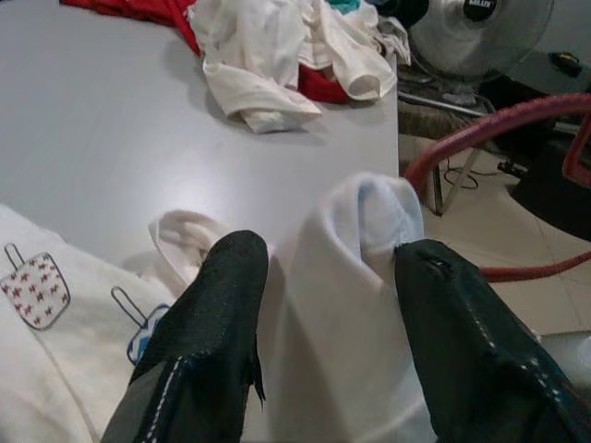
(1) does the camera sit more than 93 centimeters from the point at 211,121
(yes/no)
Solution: no
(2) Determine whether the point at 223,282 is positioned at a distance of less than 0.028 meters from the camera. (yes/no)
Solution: no
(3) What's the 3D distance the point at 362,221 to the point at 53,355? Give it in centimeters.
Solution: 18.0 centimeters
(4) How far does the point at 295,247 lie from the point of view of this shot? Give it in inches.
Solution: 4.1 inches
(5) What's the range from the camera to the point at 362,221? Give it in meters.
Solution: 0.102 meters
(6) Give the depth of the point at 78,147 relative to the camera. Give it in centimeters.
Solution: 37.0 centimeters
